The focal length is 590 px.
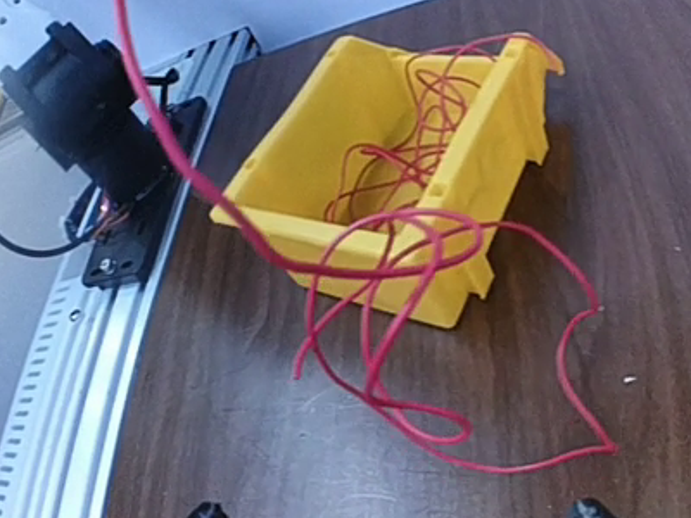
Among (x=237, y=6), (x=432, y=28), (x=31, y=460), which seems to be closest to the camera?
(x=31, y=460)

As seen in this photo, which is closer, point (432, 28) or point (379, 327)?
point (379, 327)

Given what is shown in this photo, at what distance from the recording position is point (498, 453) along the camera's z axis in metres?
0.238

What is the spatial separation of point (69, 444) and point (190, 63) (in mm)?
413

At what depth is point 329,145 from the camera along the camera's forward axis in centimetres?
32.8

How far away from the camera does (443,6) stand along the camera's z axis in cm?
45.7

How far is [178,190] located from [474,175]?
282mm

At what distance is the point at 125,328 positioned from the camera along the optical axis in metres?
0.388

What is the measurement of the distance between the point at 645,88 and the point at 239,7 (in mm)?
422

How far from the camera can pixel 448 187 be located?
22.9cm

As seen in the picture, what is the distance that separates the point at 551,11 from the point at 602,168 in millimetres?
168

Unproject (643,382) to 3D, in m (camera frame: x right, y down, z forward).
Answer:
(0.126, 0.054, 0.225)

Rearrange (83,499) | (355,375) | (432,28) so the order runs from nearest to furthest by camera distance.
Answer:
(355,375)
(83,499)
(432,28)

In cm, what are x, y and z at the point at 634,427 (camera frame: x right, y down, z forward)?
(11.8, 7.2, 21.6)

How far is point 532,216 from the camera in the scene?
300 mm

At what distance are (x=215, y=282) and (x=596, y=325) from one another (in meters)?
0.237

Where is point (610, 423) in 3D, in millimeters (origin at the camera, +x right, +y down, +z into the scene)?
(110, 71, 222)

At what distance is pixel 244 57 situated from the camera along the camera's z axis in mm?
574

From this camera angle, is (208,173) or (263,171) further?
(208,173)

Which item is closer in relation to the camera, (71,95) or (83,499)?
(83,499)

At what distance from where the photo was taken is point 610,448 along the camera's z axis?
21.6 centimetres

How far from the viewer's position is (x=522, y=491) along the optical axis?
22.3 cm

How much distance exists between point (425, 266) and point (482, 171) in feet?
0.198
